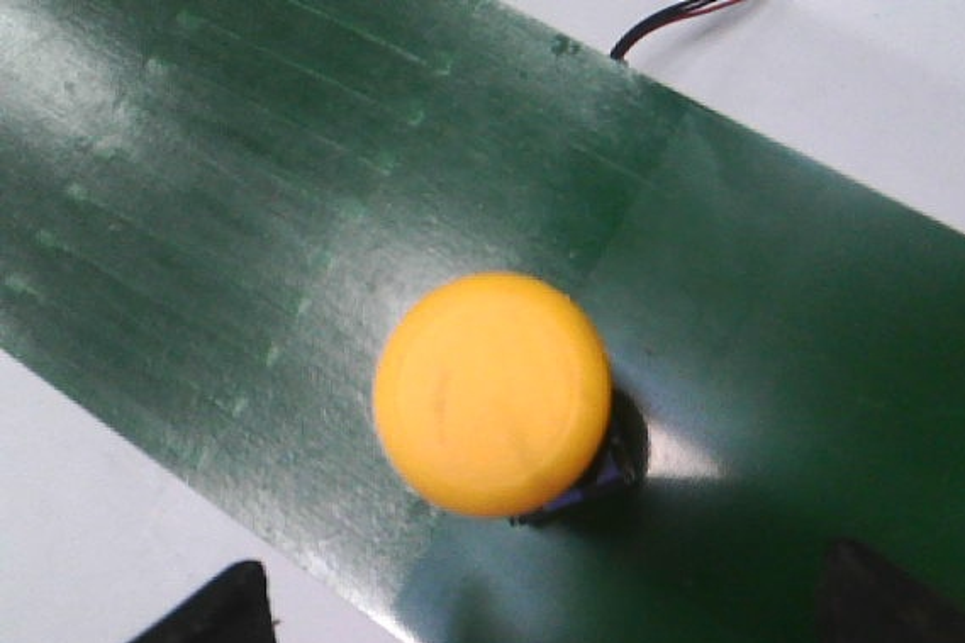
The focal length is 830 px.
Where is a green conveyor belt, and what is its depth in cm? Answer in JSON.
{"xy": [239, 178], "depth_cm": 22.3}
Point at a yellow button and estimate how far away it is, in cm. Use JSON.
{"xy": [492, 382], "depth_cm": 13.9}
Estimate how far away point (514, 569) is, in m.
0.198
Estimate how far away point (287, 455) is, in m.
0.210
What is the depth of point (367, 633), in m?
0.273
